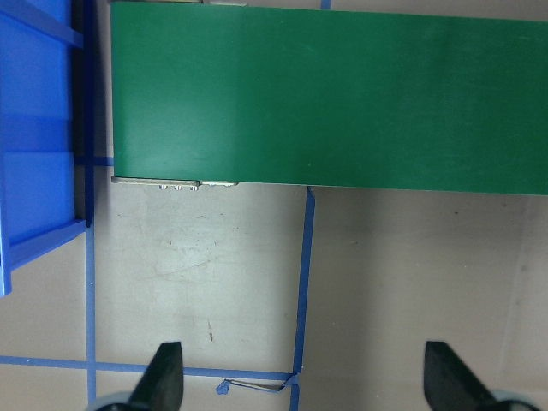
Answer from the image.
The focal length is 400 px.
(1) What depth would a depth sensor at the camera report for the spot at (449, 357)? Reply in plain English.
Solution: The spot at (449, 357) lies at roughly 5 in from the camera.
(2) Give the 3D distance separating the spot at (180, 291) and the spot at (215, 128). Reply in plain English.
Solution: The distance from the spot at (180, 291) to the spot at (215, 128) is 8 in.
(3) How much extra distance from the camera does the spot at (180, 291) have compared with the spot at (215, 128)? Reply in plain English.
Solution: Compared with the spot at (215, 128), the spot at (180, 291) is farther from the lens by 4 in.
